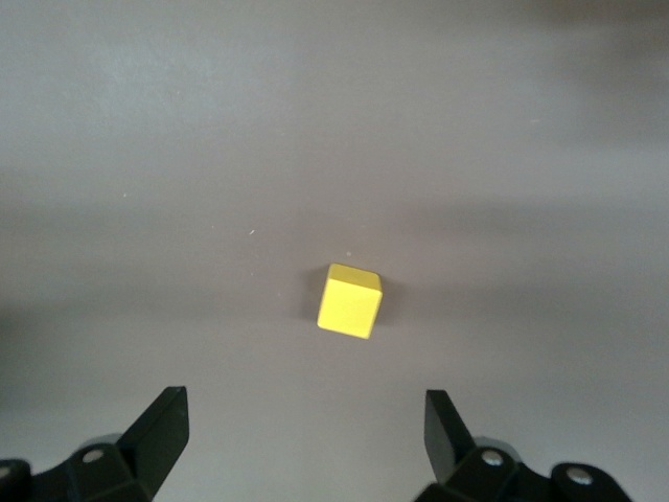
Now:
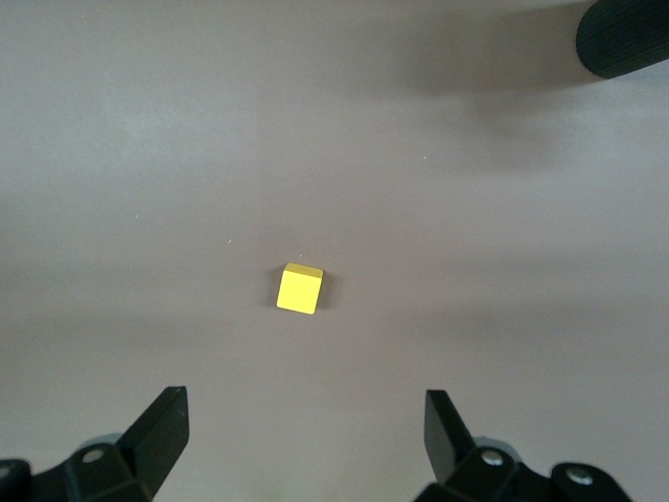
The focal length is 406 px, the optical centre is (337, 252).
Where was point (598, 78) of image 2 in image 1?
out of view
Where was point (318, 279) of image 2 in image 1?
[377, 292]
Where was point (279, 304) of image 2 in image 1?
[321, 324]
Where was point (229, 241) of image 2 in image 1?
[251, 231]
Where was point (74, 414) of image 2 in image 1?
[57, 438]
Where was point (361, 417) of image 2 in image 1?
[415, 456]
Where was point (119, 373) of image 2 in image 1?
[110, 393]
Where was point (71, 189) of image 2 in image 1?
[34, 155]
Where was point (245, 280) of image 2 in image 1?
[272, 284]
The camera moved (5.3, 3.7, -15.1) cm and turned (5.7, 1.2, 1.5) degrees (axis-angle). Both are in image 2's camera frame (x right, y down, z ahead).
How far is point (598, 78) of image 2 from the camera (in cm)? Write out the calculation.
In image 1: out of view, so can't triangulate
Estimated depth ~ 50.5 cm
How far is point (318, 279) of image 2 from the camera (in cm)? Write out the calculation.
In image 1: (377, 292)
Lens distortion: small
With the camera's turn undone = (377, 292) rotated by (-5.7, -1.2, -1.5) degrees = (371, 332)
Parallax in x = 371 - 318 = 53 px
Pixels from centre = 371 - 337 = 34 px
Depth = (focal length * move right - pixels from centre * move ahead) / parallax = (406 * 5.3 - 34 * (-15.1)) / 53 = (2151.8 - (-513.4)) / 53 = 2665.2 / 53 = 50.3 cm
